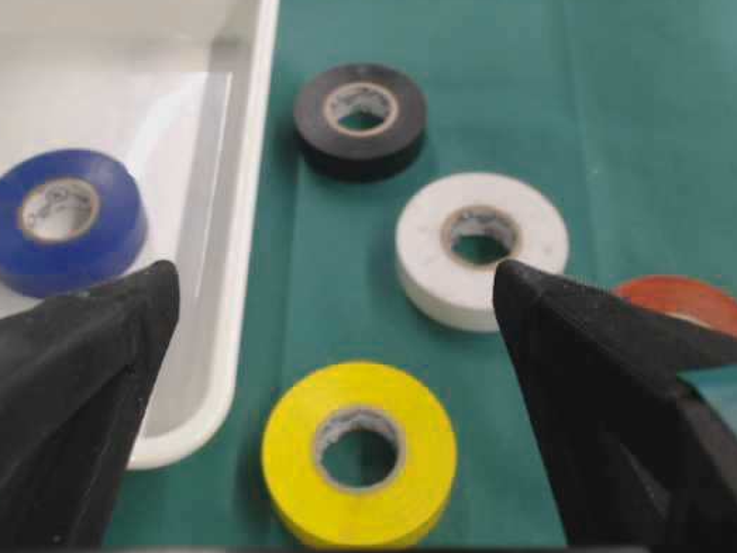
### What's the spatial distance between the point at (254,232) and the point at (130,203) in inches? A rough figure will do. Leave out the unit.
2

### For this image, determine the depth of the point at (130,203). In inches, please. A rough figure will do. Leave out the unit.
16

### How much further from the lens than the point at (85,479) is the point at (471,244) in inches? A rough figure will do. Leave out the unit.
12

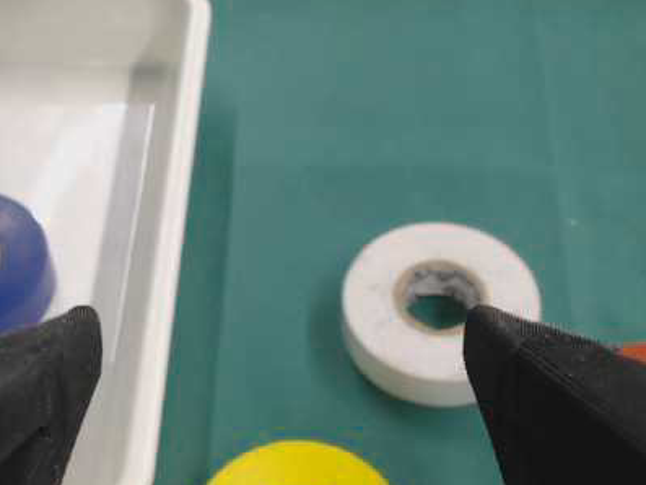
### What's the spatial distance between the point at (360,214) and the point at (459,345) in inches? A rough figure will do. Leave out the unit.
4

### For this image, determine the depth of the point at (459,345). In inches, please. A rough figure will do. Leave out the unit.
15

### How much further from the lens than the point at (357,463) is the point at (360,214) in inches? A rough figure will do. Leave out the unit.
4

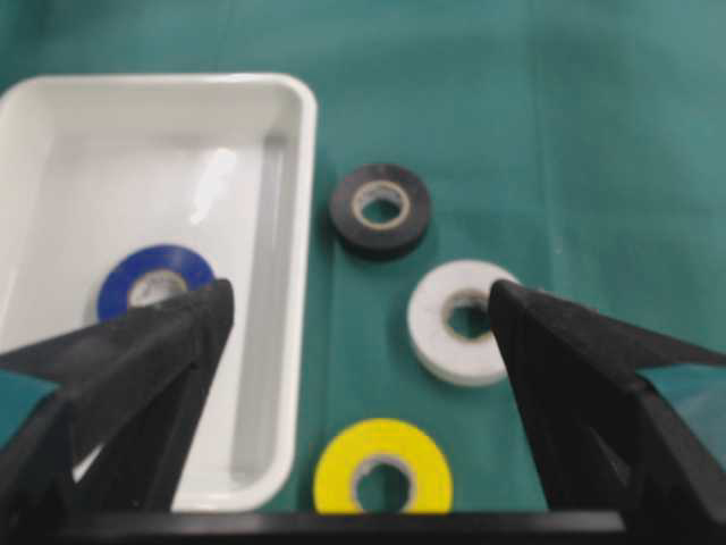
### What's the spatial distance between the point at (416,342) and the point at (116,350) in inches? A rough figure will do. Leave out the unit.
13

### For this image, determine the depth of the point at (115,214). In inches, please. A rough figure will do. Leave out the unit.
20

